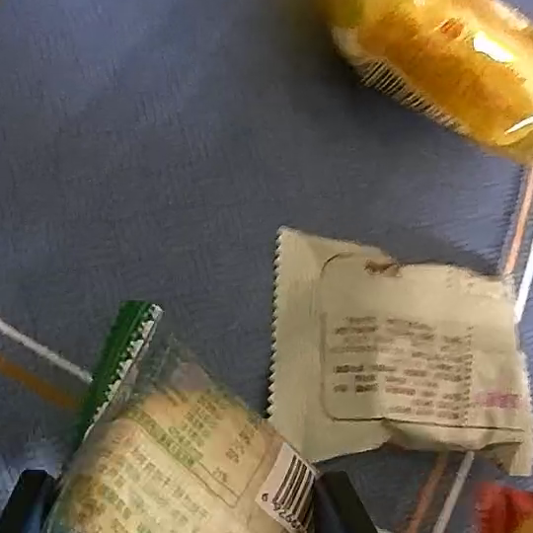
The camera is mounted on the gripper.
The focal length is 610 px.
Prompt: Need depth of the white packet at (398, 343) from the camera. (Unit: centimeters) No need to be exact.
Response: 15 cm

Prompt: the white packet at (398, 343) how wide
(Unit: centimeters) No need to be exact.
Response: 5 cm

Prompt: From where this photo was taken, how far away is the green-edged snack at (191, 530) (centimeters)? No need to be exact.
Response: 10 cm

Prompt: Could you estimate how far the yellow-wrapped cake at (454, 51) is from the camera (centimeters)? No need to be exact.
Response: 15 cm

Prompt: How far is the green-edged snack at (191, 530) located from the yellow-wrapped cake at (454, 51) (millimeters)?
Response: 146 mm

